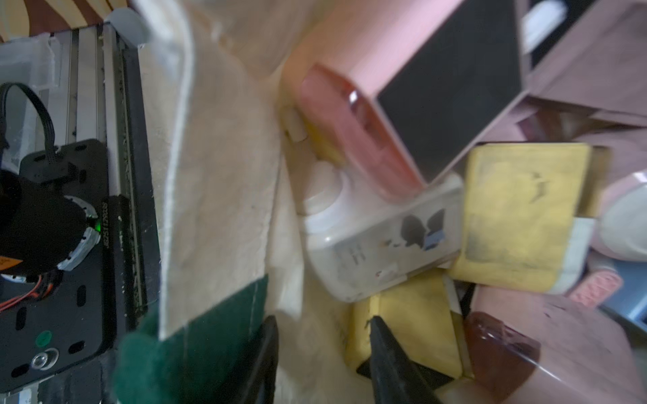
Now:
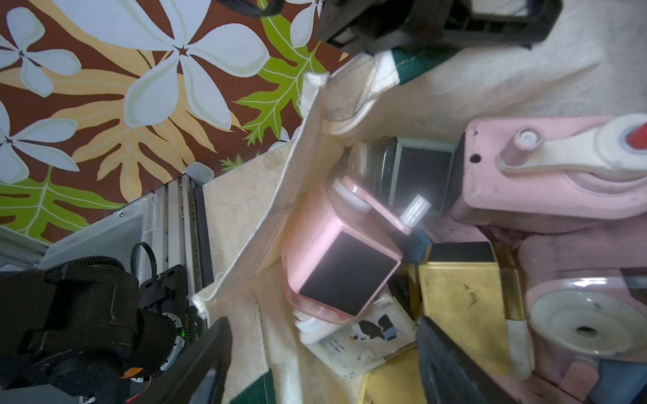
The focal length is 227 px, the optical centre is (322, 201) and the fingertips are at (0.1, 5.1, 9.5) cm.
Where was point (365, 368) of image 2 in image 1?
[379, 287]
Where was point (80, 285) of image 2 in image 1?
out of view
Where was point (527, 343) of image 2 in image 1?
[585, 248]
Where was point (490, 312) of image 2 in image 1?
[556, 208]
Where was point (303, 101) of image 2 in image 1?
out of view
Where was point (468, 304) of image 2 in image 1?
[530, 198]
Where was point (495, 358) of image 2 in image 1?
[542, 267]
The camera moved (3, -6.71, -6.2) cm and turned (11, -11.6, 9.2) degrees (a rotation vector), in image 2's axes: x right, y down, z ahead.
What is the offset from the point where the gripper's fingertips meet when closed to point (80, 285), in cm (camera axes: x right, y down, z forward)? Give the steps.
In image 1: out of view, so can't triangulate
Depth: about 19.4 cm
Right of the camera: about -20.8 cm
Down from the camera: about 6.7 cm
From the fingertips = (right, down, depth) - fingertips = (-20.8, 6.7, 19.4) - (0.1, 5.1, 9.5) = (-20.9, 1.6, 9.9) cm
Is that point where the fingertips would close? no
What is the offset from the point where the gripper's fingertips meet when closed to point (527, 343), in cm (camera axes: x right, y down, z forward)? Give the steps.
In image 1: (585, 248)
Lens distortion: small
Without the rotation = (585, 248) rotated by (-11, 11.6, -9.2) degrees = (760, 255)
Shift in x = 760 - 527 = 233 px
Pixels from centre = 760 - 322 = 438 px
Depth = (focal length * move right - pixels from centre * move ahead) / shift = (227 * 3 - 438 * (-6.2)) / 233 = (681 - (-2715.6)) / 233 = 3396.6 / 233 = 14.6 cm
Right of the camera: about 13.2 cm
Down from the camera: about 8.6 cm
From the fingertips = (right, down, depth) - fingertips = (13.2, 8.6, 14.6) - (0.1, 5.1, 9.5) = (13.1, 3.5, 5.1) cm
Is that point where the fingertips would close? no
